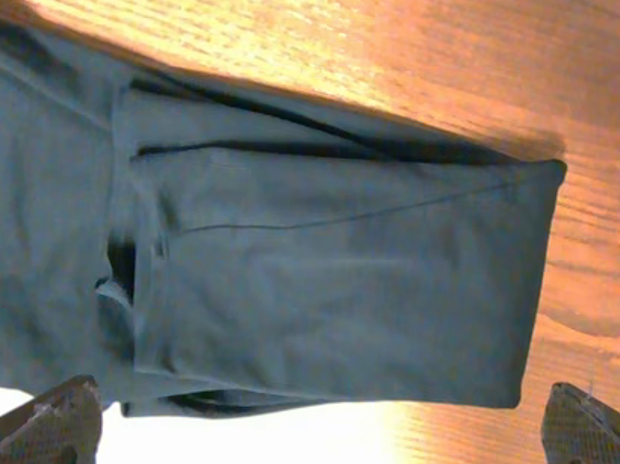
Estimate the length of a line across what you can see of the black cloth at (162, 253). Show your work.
Actual size ≈ 18.7 cm
Opposite edges: (121, 400), (211, 79)
Apparent size = sqrt((211 - 121)^2 + (400 - 79)^2) = 333 px
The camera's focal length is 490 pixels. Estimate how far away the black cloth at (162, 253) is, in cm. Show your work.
Distance from the camera = focal length * actual size / apparent size = 490 * 18.7 / 333 = 27.5 cm
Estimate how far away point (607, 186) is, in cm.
29.1
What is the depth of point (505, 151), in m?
0.287
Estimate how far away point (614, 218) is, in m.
0.294
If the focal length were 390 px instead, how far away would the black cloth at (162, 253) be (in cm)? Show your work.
Distance from the camera = focal length * actual size / apparent size = 390 * 18.7 / 333 = 21.9 cm
